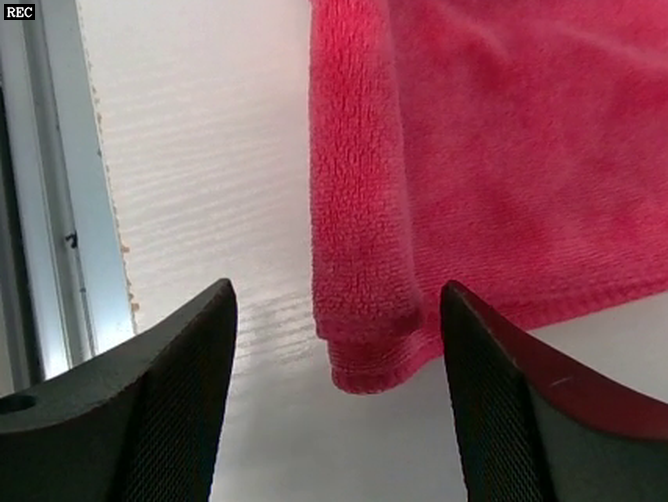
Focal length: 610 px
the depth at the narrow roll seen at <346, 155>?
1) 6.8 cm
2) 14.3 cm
2

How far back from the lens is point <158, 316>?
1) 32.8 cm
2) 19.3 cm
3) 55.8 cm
2

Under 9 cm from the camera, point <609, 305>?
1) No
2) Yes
1

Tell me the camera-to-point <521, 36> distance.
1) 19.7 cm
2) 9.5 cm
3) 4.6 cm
1

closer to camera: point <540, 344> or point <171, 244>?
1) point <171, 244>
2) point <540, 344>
2

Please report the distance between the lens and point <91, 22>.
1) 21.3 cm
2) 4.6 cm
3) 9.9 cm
1

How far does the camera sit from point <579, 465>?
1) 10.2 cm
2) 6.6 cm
2

